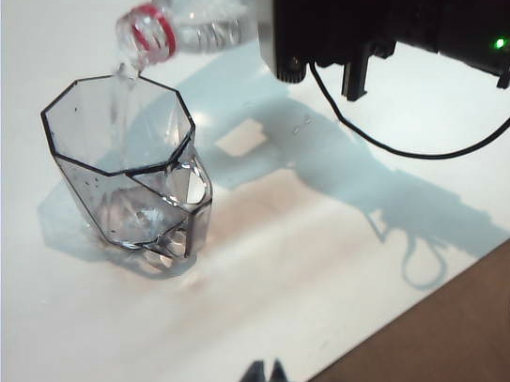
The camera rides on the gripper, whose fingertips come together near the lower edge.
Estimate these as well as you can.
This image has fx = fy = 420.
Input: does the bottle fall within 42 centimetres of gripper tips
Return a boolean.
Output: true
